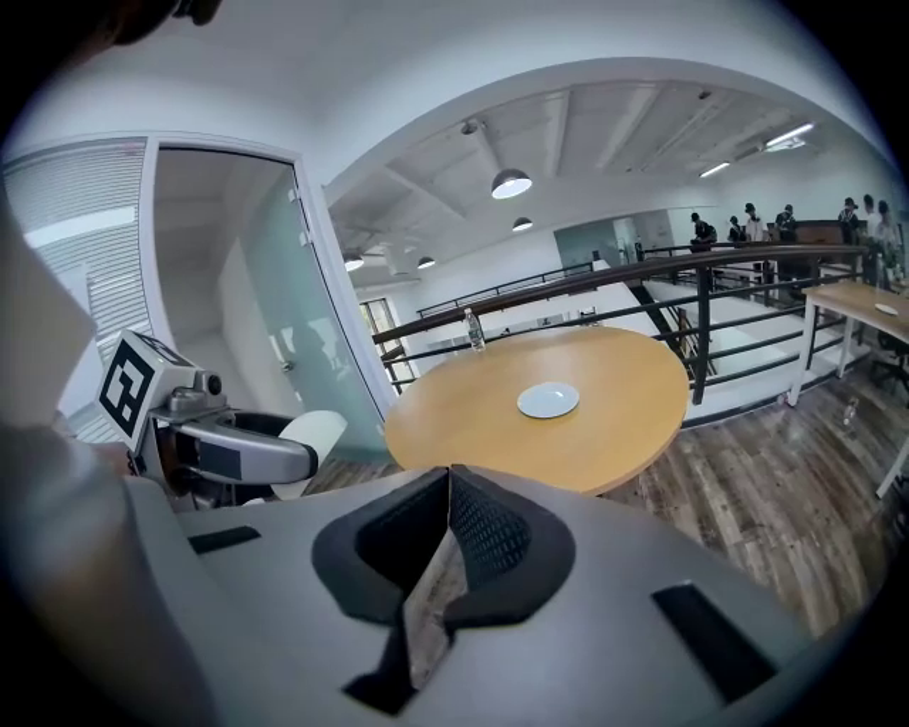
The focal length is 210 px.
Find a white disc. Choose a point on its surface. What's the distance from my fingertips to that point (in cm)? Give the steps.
Where the fingertips would meet: pixel (441, 459), depth ≈ 10.7 cm
White disc: pixel (547, 402), depth ≈ 50.3 cm
Ahead = object depth − fingertip depth = 50.3 − 10.7 = 39.6 cm
Right of the fingertips ≈ 23.7 cm
Down from the fingertips ≈ 5.7 cm
Total distance = √(ahead² + right² + down²) = √(39.6² + 23.7² + 5.7²) = 46.5 cm
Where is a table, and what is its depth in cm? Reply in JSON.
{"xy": [568, 442], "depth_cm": 36.9}
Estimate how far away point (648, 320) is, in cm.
304.5
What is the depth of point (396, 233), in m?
5.157
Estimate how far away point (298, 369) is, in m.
1.525
